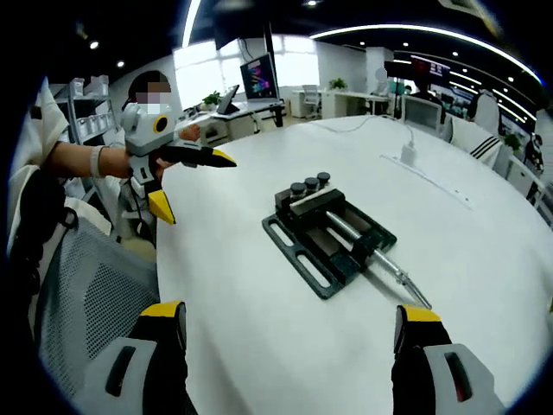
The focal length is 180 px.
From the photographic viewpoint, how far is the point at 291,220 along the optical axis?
0.242m

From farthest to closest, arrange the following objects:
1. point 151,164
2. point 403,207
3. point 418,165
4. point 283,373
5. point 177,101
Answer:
point 177,101 → point 418,165 → point 403,207 → point 151,164 → point 283,373

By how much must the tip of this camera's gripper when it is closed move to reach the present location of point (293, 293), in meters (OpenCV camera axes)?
(0.005, 0.020, 0.065)

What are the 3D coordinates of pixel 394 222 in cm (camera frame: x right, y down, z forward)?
(17.2, 0.5, 25.4)

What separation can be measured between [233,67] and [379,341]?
4.931 metres

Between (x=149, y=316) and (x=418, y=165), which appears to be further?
(x=418, y=165)

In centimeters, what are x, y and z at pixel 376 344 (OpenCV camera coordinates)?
(8.9, 12.3, 13.3)

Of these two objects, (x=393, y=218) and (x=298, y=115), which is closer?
(x=393, y=218)

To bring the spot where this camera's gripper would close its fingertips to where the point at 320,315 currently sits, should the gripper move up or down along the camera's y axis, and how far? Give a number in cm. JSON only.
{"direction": "down", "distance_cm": 3.6}

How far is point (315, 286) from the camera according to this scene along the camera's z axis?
0.189 m

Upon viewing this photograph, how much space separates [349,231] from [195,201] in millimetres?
304

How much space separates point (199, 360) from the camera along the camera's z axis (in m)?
0.132

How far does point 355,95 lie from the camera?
2.791 m

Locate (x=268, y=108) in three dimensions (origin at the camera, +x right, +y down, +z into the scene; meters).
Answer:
(-0.074, -0.483, 0.692)

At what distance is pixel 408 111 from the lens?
4.643ft

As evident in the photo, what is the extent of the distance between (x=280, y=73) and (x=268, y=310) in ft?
16.379

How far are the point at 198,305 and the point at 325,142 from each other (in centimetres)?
54.9

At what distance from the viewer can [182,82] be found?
2.805 meters

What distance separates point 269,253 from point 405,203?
25.9cm

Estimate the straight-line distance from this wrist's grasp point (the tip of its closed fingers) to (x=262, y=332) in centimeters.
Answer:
6.8

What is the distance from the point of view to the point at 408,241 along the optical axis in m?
0.223

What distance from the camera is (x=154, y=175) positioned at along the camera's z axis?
192mm

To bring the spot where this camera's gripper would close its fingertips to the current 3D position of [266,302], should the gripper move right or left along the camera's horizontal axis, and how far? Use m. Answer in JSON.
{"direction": "left", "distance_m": 0.024}

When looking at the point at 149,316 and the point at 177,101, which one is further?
the point at 177,101

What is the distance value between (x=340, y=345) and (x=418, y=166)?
19.13 inches

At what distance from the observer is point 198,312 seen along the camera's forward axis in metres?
0.177

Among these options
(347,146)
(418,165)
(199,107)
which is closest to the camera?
(418,165)
